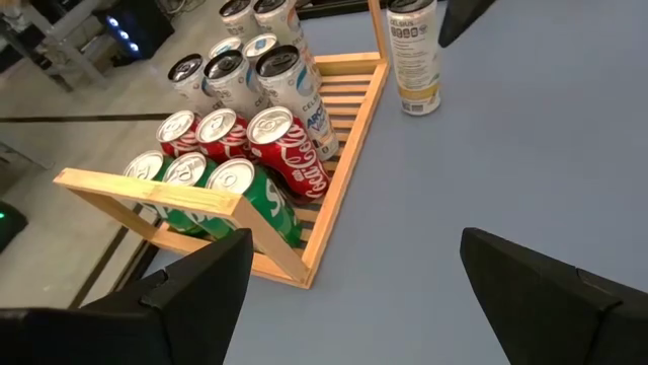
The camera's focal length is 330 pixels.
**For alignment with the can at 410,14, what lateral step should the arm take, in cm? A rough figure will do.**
8 centimetres to the right

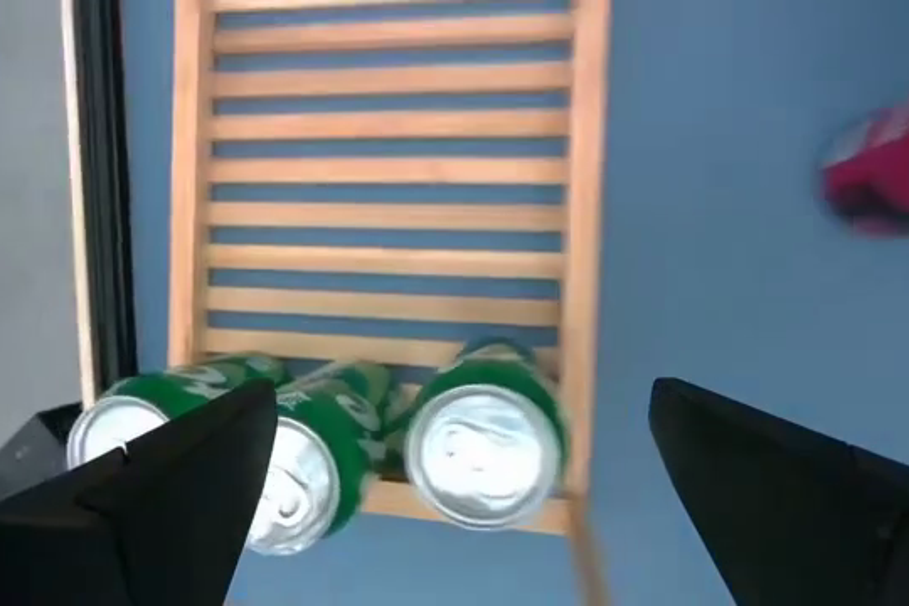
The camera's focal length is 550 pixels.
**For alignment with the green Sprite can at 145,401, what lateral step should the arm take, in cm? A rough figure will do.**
12 centimetres to the left

